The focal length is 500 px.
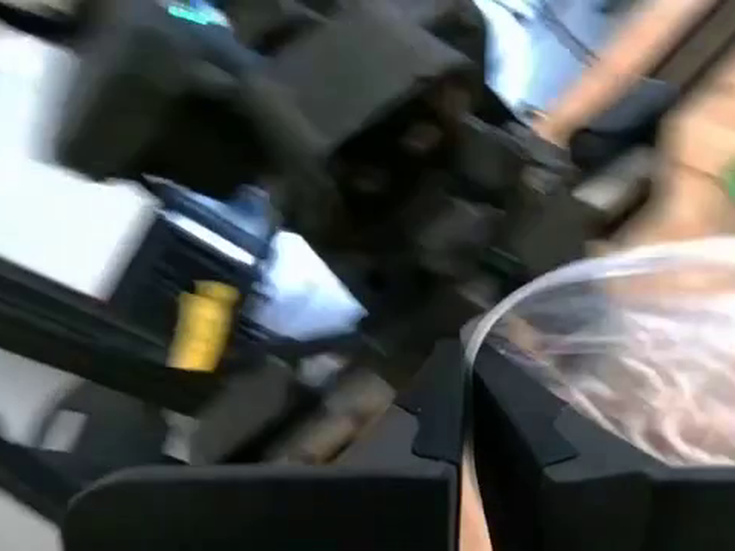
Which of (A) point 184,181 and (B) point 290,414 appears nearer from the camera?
(B) point 290,414

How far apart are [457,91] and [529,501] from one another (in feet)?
0.33

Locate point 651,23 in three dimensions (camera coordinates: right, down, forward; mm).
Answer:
(345, -307, 566)

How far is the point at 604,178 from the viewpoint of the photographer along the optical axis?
161 millimetres

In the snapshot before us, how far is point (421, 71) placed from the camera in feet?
0.38

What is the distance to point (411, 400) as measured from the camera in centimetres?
7.7

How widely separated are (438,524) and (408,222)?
0.388 feet

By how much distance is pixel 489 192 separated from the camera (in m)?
0.15

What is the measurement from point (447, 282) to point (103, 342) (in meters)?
0.44

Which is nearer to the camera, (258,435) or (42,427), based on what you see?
(258,435)

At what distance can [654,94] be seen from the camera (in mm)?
144

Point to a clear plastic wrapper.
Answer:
(694,360)

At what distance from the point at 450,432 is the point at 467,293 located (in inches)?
3.09

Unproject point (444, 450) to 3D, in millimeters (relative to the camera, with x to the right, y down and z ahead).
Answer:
(10, 22, 61)

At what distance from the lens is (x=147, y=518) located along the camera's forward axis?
0.123 feet

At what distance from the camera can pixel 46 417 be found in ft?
4.24

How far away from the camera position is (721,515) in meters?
0.03

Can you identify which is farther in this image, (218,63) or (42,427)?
(42,427)
